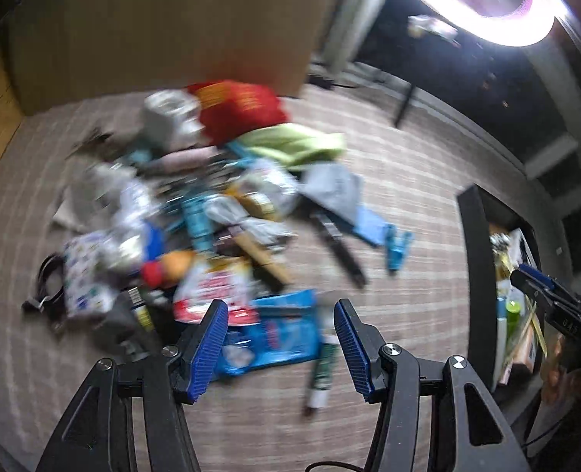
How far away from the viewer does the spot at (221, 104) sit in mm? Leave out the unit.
214
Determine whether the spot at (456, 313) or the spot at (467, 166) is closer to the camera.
spot at (456, 313)
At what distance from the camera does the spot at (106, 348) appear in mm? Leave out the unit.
143
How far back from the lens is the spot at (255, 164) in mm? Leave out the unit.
226
